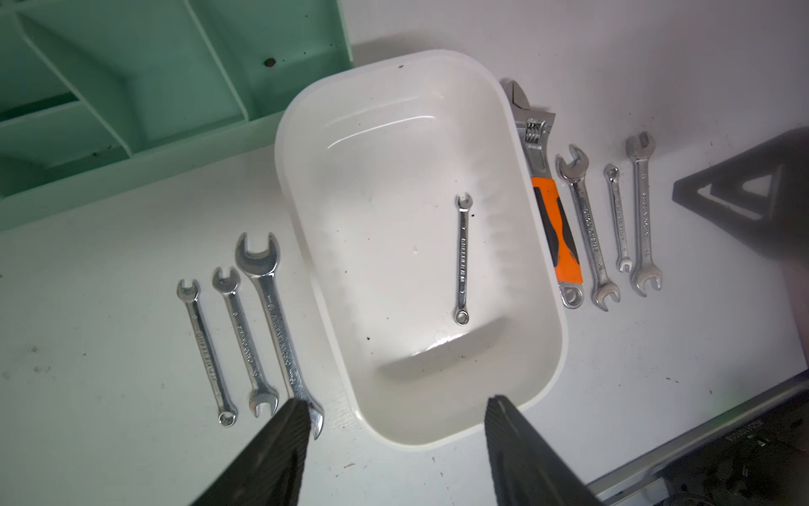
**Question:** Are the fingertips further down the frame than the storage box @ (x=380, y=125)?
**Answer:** Yes.

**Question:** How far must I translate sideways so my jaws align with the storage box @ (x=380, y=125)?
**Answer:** Maybe 2 cm left.

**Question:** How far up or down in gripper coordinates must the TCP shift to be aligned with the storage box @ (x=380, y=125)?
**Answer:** It's 7 cm up.

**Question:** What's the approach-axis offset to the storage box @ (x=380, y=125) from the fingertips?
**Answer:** 21 cm in the pointing direction.

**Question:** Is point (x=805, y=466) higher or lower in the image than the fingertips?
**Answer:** Point (x=805, y=466) is lower in the image.

